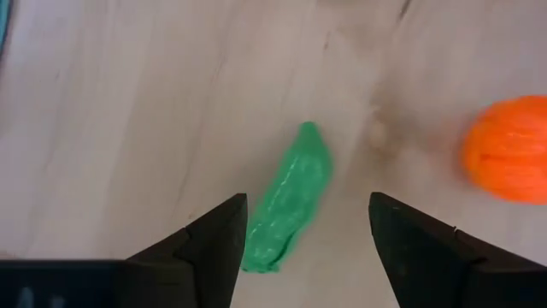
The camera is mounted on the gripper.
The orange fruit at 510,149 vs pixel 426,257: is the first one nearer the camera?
no
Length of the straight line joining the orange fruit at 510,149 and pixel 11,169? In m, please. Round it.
0.29 m
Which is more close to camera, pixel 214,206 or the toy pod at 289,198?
pixel 214,206
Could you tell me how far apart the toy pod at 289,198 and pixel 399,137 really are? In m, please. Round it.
0.08 m
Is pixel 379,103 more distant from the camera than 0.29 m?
no
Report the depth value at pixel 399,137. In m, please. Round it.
0.16 m
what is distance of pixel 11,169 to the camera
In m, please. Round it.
0.18 m
